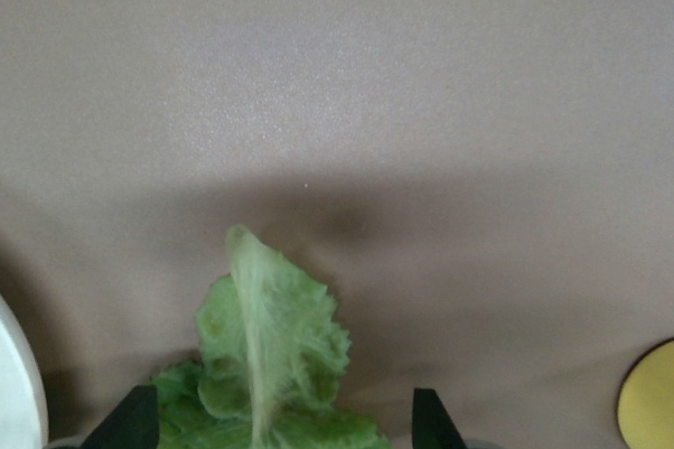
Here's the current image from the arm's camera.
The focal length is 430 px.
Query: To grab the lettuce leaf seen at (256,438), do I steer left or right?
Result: I'm going with left.
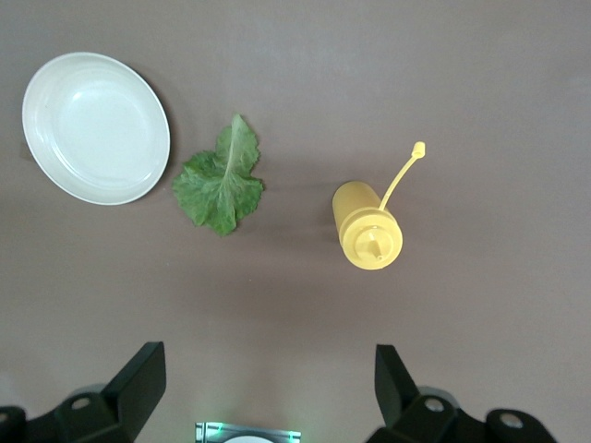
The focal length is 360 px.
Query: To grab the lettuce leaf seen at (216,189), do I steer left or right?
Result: I'm going with left.
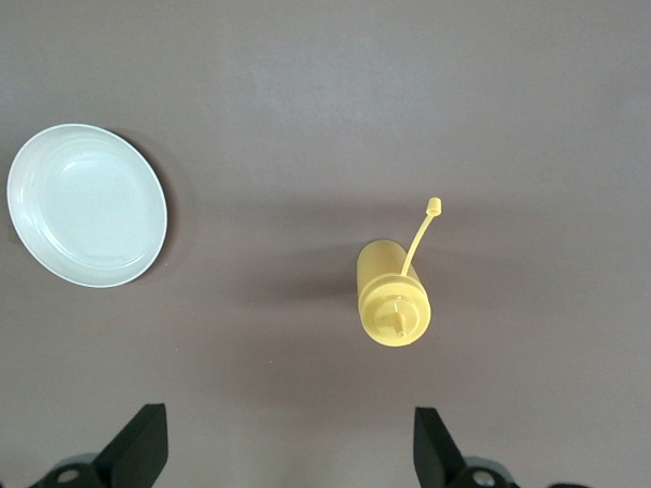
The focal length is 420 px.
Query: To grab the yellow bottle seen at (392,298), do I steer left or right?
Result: I'm going with right.
